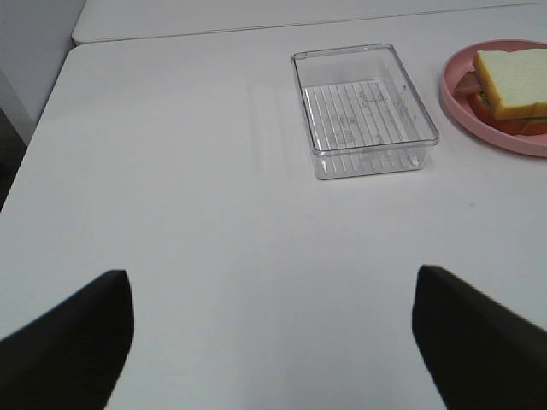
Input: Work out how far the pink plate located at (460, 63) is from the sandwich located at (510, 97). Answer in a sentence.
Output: In the real scene, the pink plate located at (460, 63) and the sandwich located at (510, 97) are separated by 12.1 centimetres, point to point.
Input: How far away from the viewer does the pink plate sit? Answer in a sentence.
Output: In camera coordinates, the pink plate has a depth of 57.7 centimetres.
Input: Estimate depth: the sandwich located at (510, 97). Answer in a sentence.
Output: The scene depth at the sandwich located at (510, 97) is 47.7 centimetres.
